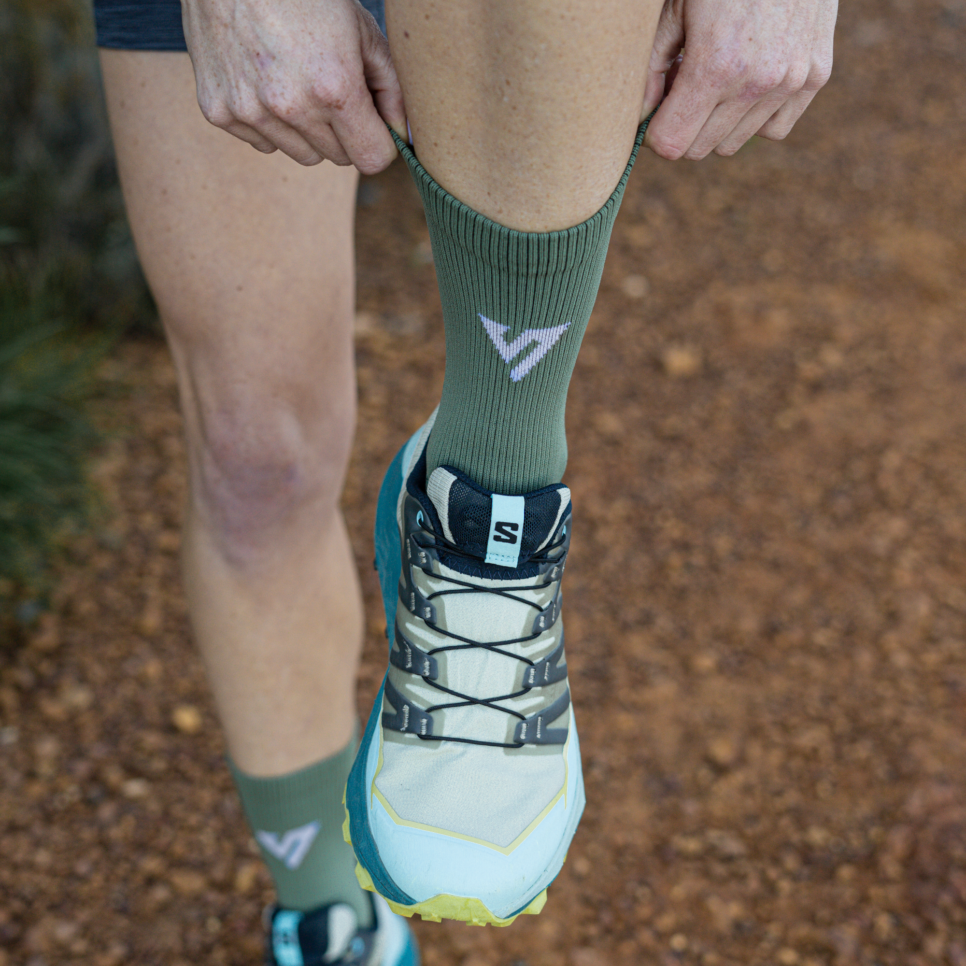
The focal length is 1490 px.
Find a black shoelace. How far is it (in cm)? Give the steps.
Location: (486, 644)
Edges: (466, 743), (563, 530)
Apparent span = √((563 − 466)² + (743 − 530)²) = 234 px
Physical span ≈ 11.1 cm
Depth = focal length × physical span / apparent span = 1490 × 11.1 / 234 = 70.7 cm
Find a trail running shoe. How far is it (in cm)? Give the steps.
Location: (467, 700)
Edges: (429, 422), (467, 920)
Apparent span = √((467 − 429)² + (920 − 422)²) = 499 px
Physical span ≈ 23.7 cm
Depth = focal length × physical span / apparent span = 1490 × 23.7 / 499 = 70.8 cm
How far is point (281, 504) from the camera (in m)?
0.78
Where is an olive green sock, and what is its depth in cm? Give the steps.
Location: (510, 333)
Edges: (501, 492), (516, 232)
Apparent span = √((516 − 501)² + (492 − 232)²) = 260 px
Physical span ≈ 11.6 cm
Depth = focal length × physical span / apparent span = 1490 × 11.6 / 260 = 66.5 cm
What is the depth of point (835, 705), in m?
1.14
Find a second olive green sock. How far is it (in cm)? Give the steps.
Location: (305, 833)
Edges: (286, 775), (361, 924)
Apparent span = √((361 − 286)² + (924 − 775)²) = 167 px
Physical span ≈ 9.5 cm
Depth = focal length × physical span / apparent span = 1490 × 9.5 / 167 = 84.8 cm
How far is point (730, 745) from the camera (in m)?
1.10
